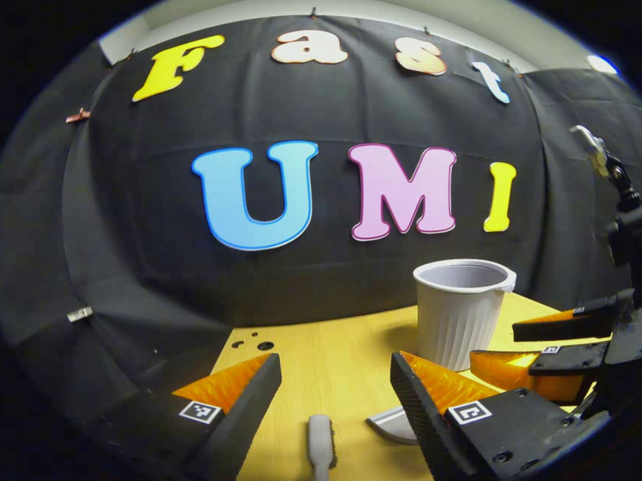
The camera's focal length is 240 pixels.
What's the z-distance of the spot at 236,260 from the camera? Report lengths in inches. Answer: 25.0 in
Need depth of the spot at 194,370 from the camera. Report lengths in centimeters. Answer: 58.5 cm
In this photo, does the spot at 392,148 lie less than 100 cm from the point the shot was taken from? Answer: Yes
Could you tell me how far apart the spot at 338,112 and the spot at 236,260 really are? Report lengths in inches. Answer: 20.8 in
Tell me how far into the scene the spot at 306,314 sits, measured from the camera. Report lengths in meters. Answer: 0.735 m
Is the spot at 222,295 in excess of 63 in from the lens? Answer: No
